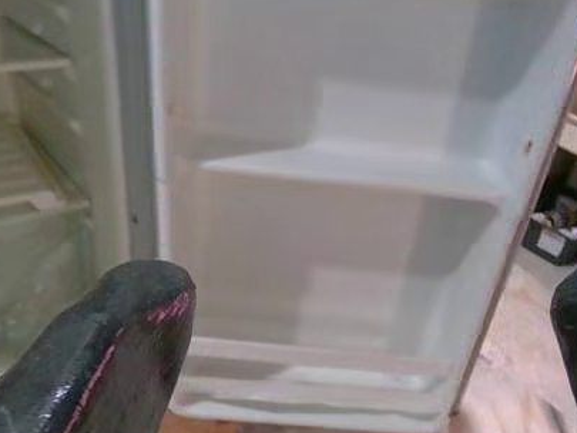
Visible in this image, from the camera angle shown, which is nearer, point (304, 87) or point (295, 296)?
point (304, 87)

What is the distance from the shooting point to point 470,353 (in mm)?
669

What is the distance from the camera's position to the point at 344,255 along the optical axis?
664 mm

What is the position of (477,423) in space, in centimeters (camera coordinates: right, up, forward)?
(36.0, -39.4, 105.4)

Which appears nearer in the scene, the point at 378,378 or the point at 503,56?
the point at 503,56

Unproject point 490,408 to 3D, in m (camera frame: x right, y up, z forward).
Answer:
(0.396, -0.376, 1.088)

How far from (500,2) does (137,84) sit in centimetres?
34.4

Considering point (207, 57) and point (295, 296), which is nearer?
point (207, 57)

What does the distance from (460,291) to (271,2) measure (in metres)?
0.37

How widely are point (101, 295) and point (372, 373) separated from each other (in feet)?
2.21

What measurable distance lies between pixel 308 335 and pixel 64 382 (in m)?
0.68

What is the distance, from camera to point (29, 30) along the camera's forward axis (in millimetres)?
764

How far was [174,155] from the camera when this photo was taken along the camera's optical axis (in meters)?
0.55

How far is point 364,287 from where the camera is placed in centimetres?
69.3

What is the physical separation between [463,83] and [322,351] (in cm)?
35.4

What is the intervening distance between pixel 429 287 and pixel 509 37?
0.29m

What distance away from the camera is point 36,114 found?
833 mm

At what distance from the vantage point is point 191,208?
604 millimetres

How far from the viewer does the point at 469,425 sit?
104.9cm

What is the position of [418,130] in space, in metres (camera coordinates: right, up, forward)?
(0.132, 0.086, 0.588)

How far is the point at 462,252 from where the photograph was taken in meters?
0.63
